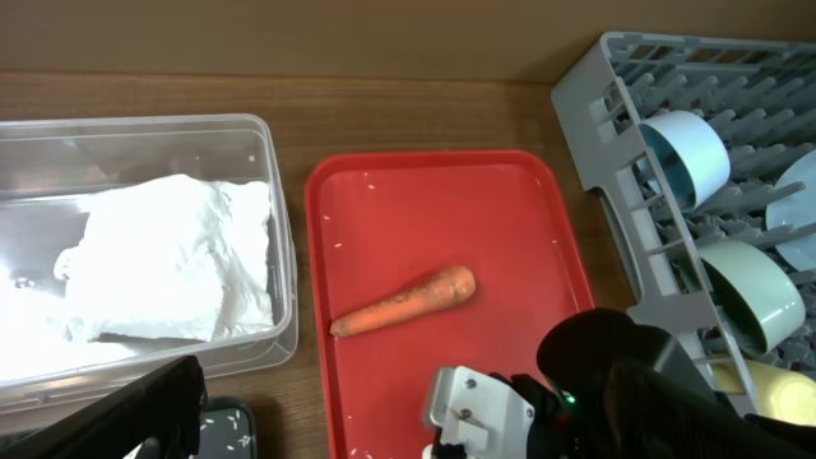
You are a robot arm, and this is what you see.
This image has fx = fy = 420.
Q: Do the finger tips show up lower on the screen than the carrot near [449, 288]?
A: yes
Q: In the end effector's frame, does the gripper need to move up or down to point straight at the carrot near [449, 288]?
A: down
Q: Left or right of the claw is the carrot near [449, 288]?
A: right
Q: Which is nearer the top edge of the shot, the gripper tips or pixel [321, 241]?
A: pixel [321, 241]
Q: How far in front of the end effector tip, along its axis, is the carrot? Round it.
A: 0.26 m
